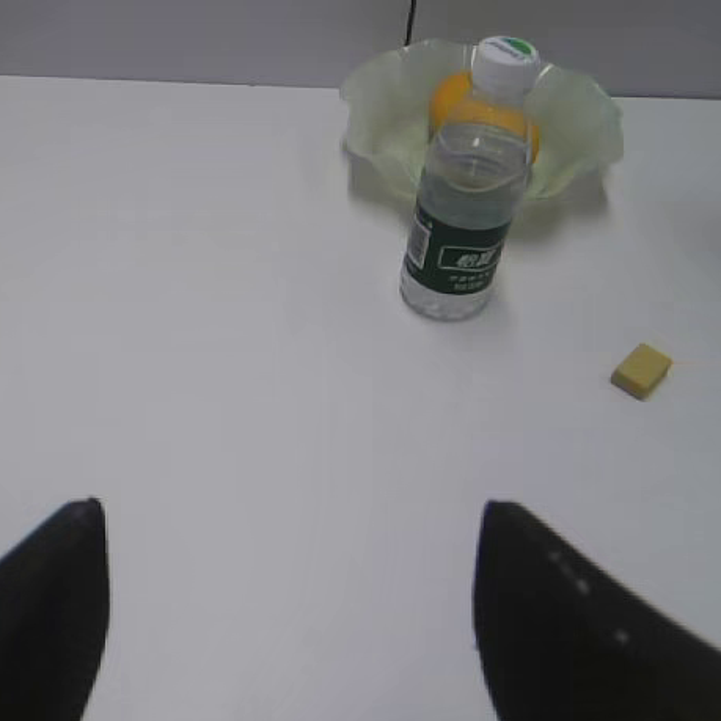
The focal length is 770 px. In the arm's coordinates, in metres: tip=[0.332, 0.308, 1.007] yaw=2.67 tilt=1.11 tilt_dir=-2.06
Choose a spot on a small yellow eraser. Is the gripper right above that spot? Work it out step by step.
Small yellow eraser: pixel (640, 373)
Spot straight below the gripper: below the picture
Offset right in the picture ≈ 0.224 m
Offset up in the picture ≈ 0.246 m
Picture right, in the arm's axes = (cos(yaw), sin(yaw)) = (cos(2.67), sin(2.67)) = (-0.891, 0.454)
Picture up, in the arm's axes = (-sin(yaw), cos(yaw)) = (-0.454, -0.891)
Move = offset right * picture right + offset up * picture up = 0.224 * (-0.891, 0.454) + 0.246 * (-0.454, -0.891) = (-0.311, -0.117) m
New position = tip + move = (0.332, 0.308) + (-0.311, -0.117) = (0.021, 0.191) m
Length of the move = sqrt((-0.311)^2 + (-0.117)^2) = 0.332 m
Lined up (within 0.02 m)? 0.332 >= 0.02, so no
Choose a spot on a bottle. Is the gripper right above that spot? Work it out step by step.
Bottle: pixel (476, 173)
Spot straight below the gripper: below the picture
Offset right in the picture ≈ 0.113 m
Offset up in the picture ≈ 0.304 m
Picture right, in the arm's axes = (cos(yaw), sin(yaw)) = (cos(2.67), sin(2.67)) = (-0.891, 0.454)
Picture up, in the arm's axes = (-sin(yaw), cos(yaw)) = (-0.454, -0.891)
Move = offset right * picture right + offset up * picture up = 0.113 * (-0.891, 0.454) + 0.304 * (-0.454, -0.891) = (-0.239, -0.220) m
New position = tip + move = (0.332, 0.308) + (-0.239, -0.220) = (0.093, 0.088) m
Length of the move = sqrt((-0.239)^2 + (-0.220)^2) = 0.325 m
Lined up (within 0.02 m)? 0.325 >= 0.02, so no
